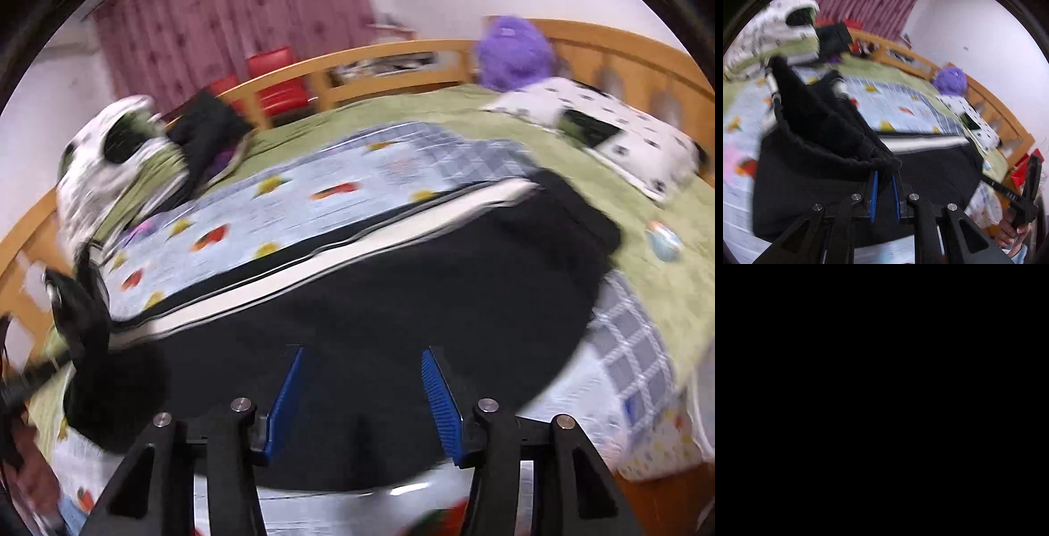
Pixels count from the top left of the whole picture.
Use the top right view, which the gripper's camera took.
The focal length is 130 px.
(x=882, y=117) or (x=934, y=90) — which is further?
(x=934, y=90)

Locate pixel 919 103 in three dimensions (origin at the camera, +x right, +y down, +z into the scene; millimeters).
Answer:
(181, -196, 604)

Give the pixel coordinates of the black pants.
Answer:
[837,146]

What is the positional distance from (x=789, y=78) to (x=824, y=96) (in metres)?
0.057

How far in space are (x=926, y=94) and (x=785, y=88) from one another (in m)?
0.984

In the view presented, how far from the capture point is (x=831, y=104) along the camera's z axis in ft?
0.424

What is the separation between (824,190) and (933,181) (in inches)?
9.85

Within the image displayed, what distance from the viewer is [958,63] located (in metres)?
1.092

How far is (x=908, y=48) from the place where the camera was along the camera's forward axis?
1.702 meters

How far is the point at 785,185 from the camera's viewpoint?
0.150 m

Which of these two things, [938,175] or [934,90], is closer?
[938,175]

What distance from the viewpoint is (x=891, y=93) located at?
0.551 meters

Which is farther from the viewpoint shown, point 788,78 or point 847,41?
point 847,41

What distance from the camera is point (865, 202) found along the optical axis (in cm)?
6.8

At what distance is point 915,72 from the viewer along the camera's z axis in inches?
45.34

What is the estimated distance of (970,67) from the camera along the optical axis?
3.220 ft

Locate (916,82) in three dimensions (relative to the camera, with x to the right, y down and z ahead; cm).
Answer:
(30.3, -54.5, 103.9)

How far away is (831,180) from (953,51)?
5.955 ft
